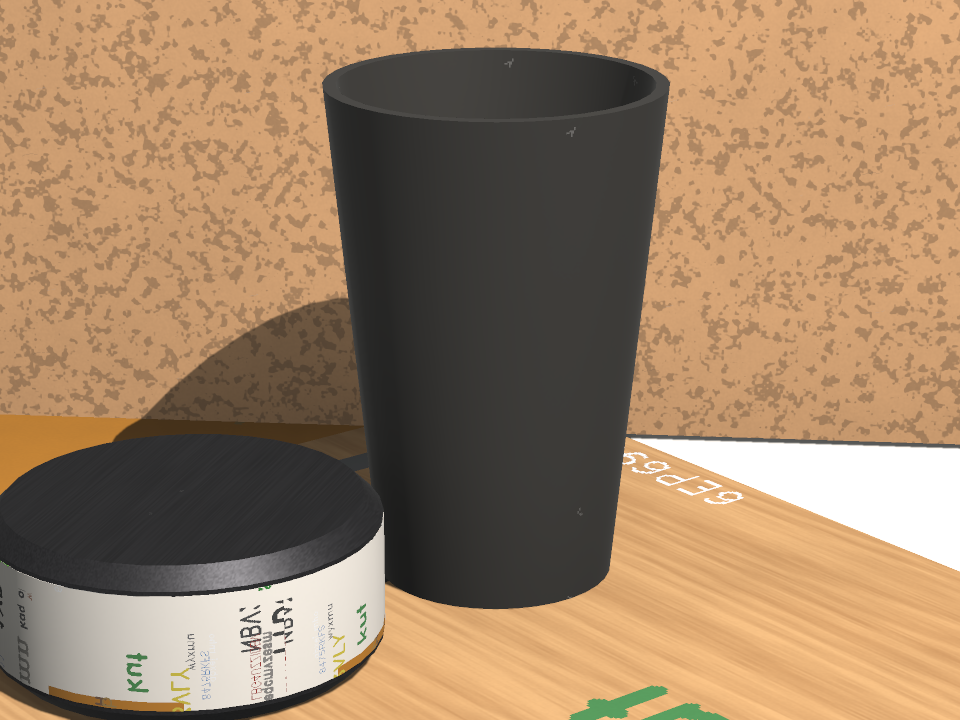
From where this photo was taken, how far away is the can at (189, 577), in meters? Tell me briefly.

0.523 m from the camera.

distance camera the cup at (496, 305)
(Unit: meters) Tell me briefly.

I'd estimate 0.560 m.

Is the gap between the camera and the surface at (723, 281) smaller than 0.3 m? Write 1 for yes and 0 for no.

0

